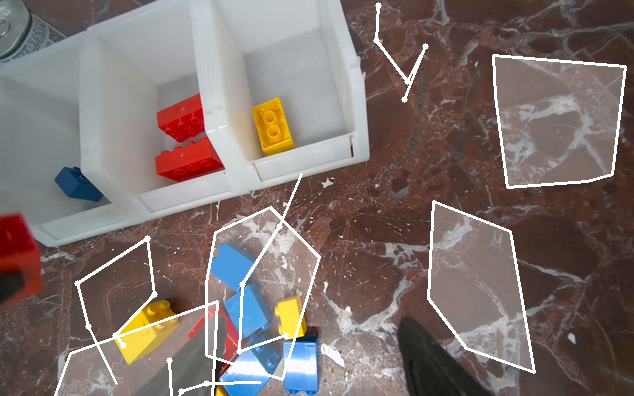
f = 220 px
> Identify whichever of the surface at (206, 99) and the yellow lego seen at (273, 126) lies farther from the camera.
The yellow lego seen at (273, 126).
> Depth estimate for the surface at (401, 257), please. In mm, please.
219 millimetres.
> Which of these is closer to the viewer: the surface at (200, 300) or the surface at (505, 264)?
The surface at (505, 264).
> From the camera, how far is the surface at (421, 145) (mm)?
232 millimetres.
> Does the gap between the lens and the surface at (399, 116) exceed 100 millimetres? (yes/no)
Yes.
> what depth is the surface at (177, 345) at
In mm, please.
242 millimetres.
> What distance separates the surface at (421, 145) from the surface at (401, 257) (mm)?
110 millimetres.
